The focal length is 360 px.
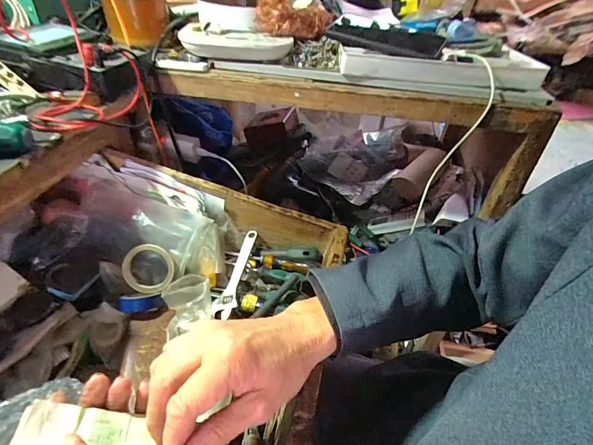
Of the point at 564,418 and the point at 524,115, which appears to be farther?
the point at 524,115

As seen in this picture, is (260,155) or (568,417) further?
(260,155)

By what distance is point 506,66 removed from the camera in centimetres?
48.8

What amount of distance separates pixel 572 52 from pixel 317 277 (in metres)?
2.127

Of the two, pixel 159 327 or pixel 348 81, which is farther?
pixel 348 81

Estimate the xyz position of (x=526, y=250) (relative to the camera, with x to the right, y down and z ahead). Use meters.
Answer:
(0.191, 0.024, 0.304)

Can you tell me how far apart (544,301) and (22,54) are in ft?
1.920

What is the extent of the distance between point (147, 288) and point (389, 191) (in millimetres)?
570

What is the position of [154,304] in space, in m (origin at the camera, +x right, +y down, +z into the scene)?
(-0.169, 0.098, 0.416)

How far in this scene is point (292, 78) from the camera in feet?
1.697

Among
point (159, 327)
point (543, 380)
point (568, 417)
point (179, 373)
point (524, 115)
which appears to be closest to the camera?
point (568, 417)

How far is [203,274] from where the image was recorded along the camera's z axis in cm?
48.3

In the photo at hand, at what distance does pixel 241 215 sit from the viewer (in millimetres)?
512

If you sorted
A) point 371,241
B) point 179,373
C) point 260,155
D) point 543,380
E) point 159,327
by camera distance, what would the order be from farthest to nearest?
point 260,155, point 371,241, point 159,327, point 179,373, point 543,380

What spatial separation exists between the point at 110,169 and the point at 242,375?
37.7 cm

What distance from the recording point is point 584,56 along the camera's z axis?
1798 mm

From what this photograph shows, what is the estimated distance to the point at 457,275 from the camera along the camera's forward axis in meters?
0.356

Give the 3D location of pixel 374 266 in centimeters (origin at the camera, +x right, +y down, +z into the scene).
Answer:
(7.9, 4.5, 36.8)

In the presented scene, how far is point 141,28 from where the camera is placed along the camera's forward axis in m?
0.580

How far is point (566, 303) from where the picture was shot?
211 millimetres

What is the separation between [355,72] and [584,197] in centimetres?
32.6

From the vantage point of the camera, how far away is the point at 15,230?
0.390m

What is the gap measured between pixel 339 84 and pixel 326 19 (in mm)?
136
